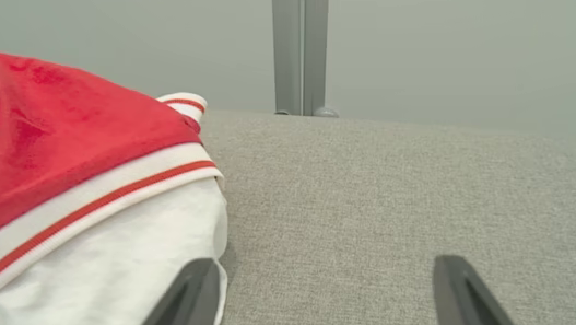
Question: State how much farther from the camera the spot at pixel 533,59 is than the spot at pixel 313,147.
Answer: ~0.33 m.

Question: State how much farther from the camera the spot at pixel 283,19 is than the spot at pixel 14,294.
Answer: ~0.57 m.

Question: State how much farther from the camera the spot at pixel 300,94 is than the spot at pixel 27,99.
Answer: ~0.57 m.

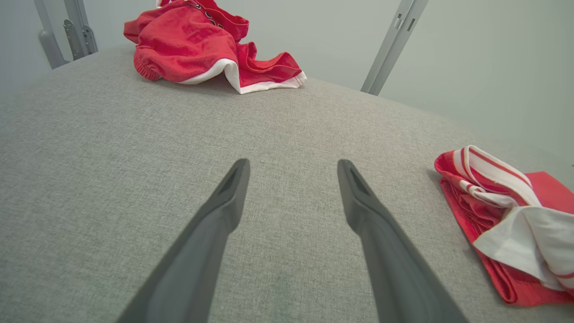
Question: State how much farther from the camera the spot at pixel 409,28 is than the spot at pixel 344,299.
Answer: ~0.50 m.

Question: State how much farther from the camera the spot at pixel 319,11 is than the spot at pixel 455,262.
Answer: ~0.45 m.

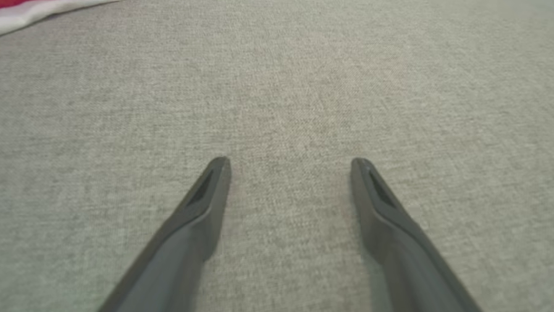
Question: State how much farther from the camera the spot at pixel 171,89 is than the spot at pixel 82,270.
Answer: ~0.05 m.

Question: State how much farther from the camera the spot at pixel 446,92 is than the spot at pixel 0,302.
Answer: ~0.07 m.

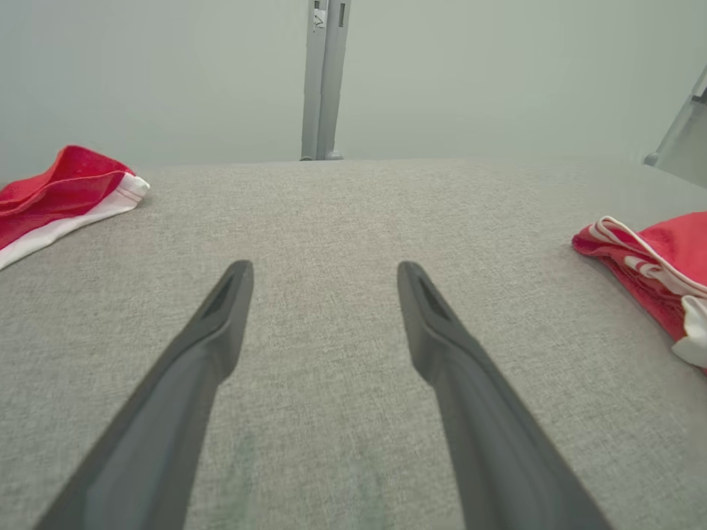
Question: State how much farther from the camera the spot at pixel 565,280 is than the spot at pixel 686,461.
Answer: ~0.08 m.

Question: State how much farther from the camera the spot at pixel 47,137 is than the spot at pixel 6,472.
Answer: ~0.41 m.

